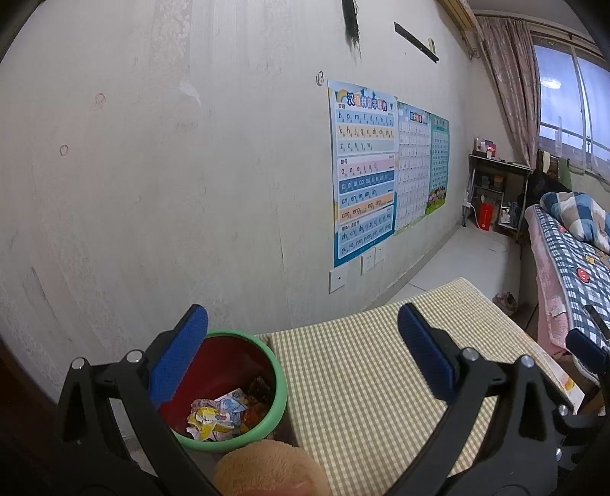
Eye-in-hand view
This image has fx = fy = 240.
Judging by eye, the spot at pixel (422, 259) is 141 cm from the camera.
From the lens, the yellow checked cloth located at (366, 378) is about 35 cm away.
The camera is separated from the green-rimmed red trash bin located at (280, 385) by 32 cm.
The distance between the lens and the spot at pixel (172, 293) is 45 cm.
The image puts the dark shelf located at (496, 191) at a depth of 180 cm.
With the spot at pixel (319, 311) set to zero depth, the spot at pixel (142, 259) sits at -43 cm.
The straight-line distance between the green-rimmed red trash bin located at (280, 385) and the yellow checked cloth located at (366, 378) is 15 cm.
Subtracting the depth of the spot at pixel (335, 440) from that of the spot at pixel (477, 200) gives 169 cm.
